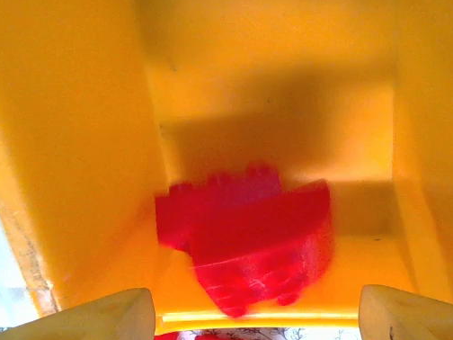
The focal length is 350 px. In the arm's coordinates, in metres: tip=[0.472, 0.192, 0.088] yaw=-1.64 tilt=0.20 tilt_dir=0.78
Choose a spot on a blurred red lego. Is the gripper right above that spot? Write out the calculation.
Blurred red lego: pixel (249, 237)
Where the gripper would land: (262, 269)
Offset right in the image ≈ -0.005 m
Offset up in the image ≈ 0.009 m
Image right, in the arm's axes = (cos(yaw), sin(yaw)) = (cos(-1.64), sin(-1.64)) = (-0.069, -0.998)
Image up, in the arm's axes = (-sin(yaw), cos(yaw)) = (0.998, -0.069)
Move = offset right × image right + offset up × image up = -0.005 × (-0.069, -0.998) + 0.009 × (0.998, -0.069) = (0.009, 0.004) m
New position = tip + move = (0.472, 0.192) + (0.009, 0.004) = (0.481, 0.196) m
Length of the move = √(0.009² + 0.004²) = 0.010 m
Lined up (within 0.02 m)? 0.010 < 0.02, so yes
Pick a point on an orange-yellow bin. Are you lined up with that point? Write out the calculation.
Orange-yellow bin: pixel (51, 133)
Where the gripper would land: (262, 269)
Offset right in the image ≈ -0.053 m
Offset up in the image ≈ 0.044 m
Image right, in the arm's axes = (cos(yaw), sin(yaw)) = (cos(-1.64), sin(-1.64)) = (-0.069, -0.998)
Image up, in the arm's axes = (-sin(yaw), cos(yaw)) = (0.998, -0.069)
Move = offset right × image right + offset up × image up = -0.053 × (-0.069, -0.998) + 0.044 × (0.998, -0.069) = (0.048, 0.050) m
New position = tip + move = (0.472, 0.192) + (0.048, 0.050) = (0.520, 0.242) m
Length of the move = √(0.048² + 0.050²) = 0.069 m
Lined up (within 0.02 m)? 0.069 ≥ 0.02, so no
